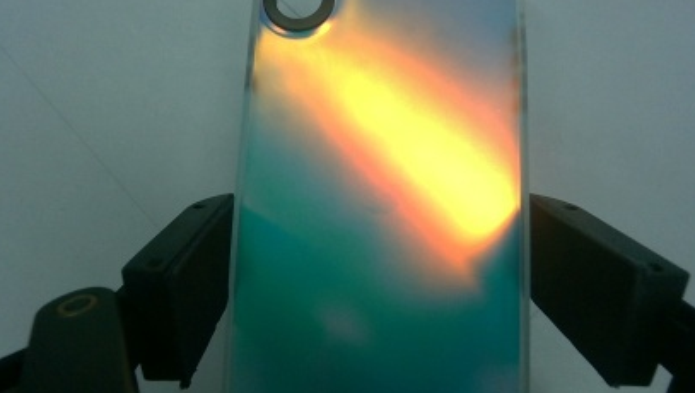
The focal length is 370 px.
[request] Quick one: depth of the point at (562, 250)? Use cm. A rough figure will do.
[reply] About 8 cm from the camera.
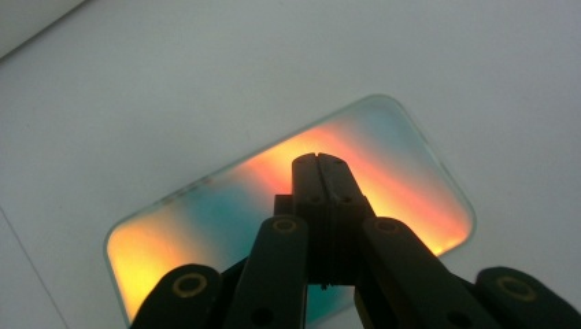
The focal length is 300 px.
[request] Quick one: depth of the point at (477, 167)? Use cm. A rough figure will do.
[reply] About 13 cm from the camera.
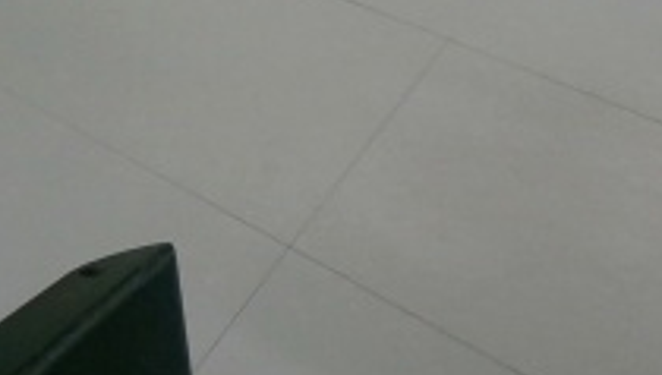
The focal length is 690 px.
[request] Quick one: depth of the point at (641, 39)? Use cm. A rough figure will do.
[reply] About 22 cm from the camera.
